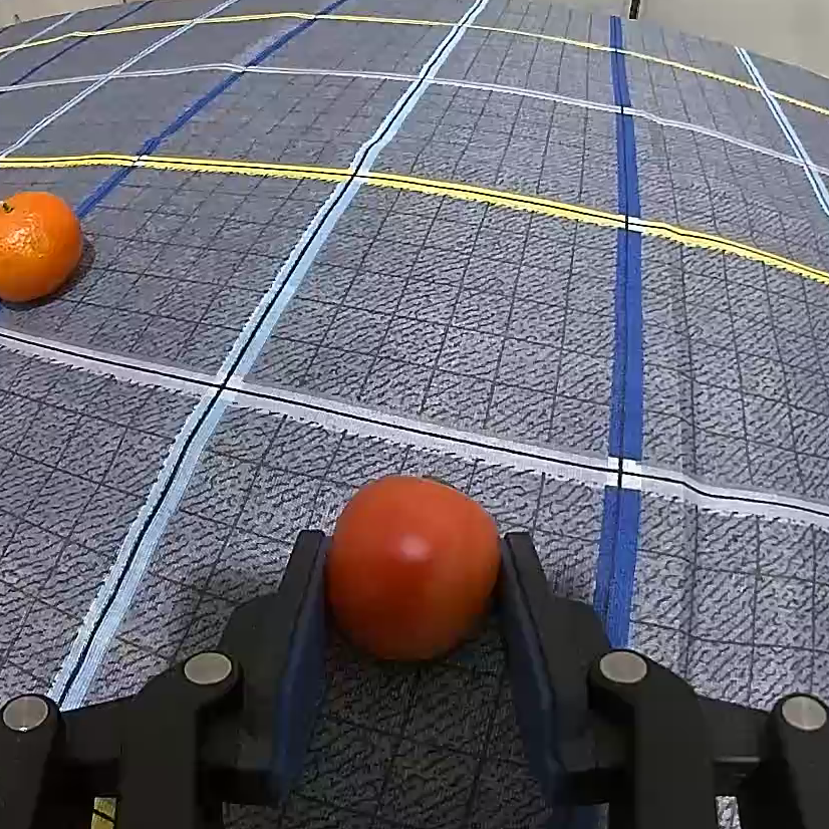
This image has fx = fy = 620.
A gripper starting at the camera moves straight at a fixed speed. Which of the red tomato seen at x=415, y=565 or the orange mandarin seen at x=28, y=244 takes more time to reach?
the orange mandarin

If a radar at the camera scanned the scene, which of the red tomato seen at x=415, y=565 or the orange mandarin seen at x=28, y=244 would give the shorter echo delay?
the red tomato

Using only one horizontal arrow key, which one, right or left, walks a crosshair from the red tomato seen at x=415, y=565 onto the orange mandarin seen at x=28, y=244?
left

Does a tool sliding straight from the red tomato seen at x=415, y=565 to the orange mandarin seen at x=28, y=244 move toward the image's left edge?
yes

